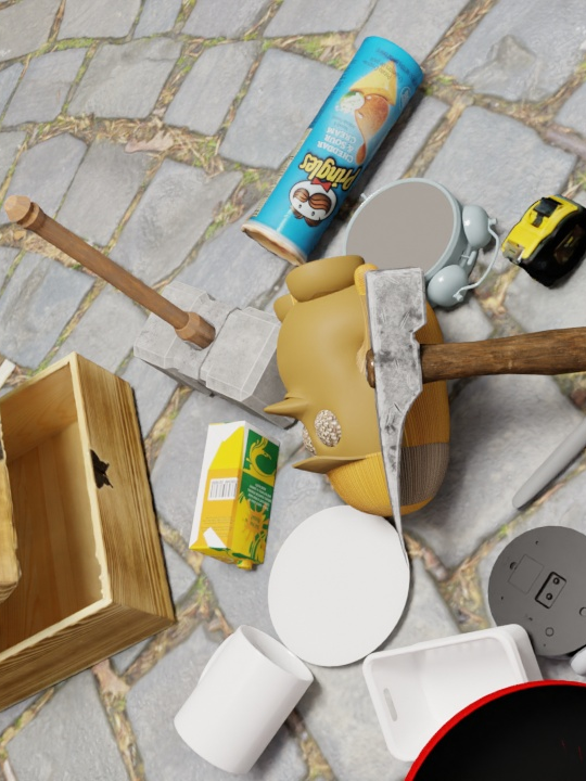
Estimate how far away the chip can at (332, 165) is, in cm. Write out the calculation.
Edges: (402, 47), (269, 250)
Real size parallel to the image plane ≈ 23.9 cm
Size in pixels = √((402 - 269)² + (250 - 47)²) = 243 px
Focal length ≈ 1000 px
Distance from the camera = focal length · real size / size in pixels = 1000 · 23.9 / 243 = 98.4 cm
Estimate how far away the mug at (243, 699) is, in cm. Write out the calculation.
Edges: (279, 642), (198, 756)
Real size parallel to the image plane ≈ 11.5 cm
Size in pixels = √((279 - 198)² + (756 - 642)²) = 140 px
Distance from the camera = focal length · real size / size in pixels = 1000 · 11.5 / 140 = 82.1 cm
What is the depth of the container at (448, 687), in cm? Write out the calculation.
Edges: (375, 714), (536, 659)
Real size parallel to the image plane ≈ 12.2 cm
Size in pixels = √((536 - 375)² + (714 - 659)²) = 170 px
Distance from the camera = focal length · real size / size in pixels = 1000 · 12.2 / 170 = 71.8 cm
